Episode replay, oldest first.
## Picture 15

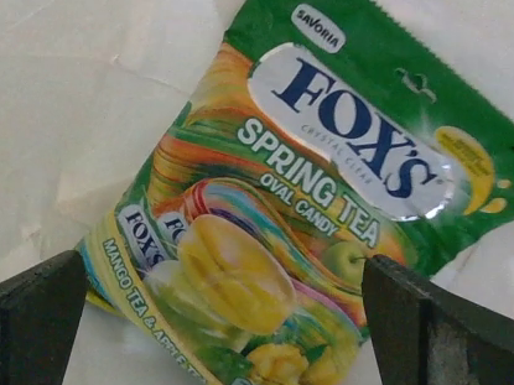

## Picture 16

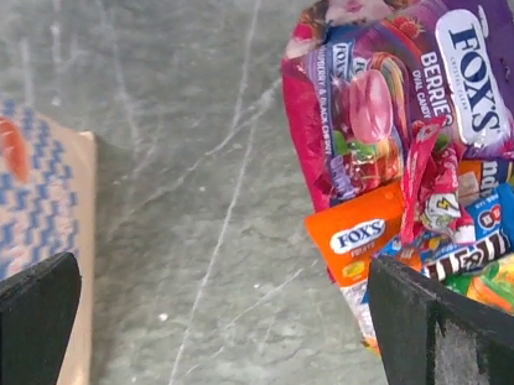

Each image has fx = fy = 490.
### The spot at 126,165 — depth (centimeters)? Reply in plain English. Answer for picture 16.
As far as I can tell, the spot at 126,165 is 49.9 cm from the camera.

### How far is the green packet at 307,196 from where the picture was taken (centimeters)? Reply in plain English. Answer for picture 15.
The depth at the green packet at 307,196 is 19.2 cm.

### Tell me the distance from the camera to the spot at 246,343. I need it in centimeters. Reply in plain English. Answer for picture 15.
The distance from the camera to the spot at 246,343 is 19.3 cm.

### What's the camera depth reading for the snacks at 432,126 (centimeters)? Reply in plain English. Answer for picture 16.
Along the camera's viewing axis, the snacks at 432,126 are 34.1 cm out.

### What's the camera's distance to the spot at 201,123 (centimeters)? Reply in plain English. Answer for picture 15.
The spot at 201,123 sits 19.5 cm from the camera.

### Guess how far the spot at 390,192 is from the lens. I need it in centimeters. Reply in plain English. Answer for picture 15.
The z-distance from the camera to the spot at 390,192 is 19.5 cm.

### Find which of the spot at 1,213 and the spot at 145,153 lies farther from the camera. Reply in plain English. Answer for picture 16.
Given the spot at 1,213 and the spot at 145,153, the farther one from the lens is the spot at 145,153.

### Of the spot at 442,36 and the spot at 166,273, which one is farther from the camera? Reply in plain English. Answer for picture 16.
Of the spot at 166,273 and the spot at 442,36, the more remote from the camera is the spot at 166,273.

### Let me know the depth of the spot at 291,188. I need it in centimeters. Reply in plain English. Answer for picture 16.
The spot at 291,188 sits 46.5 cm from the camera.

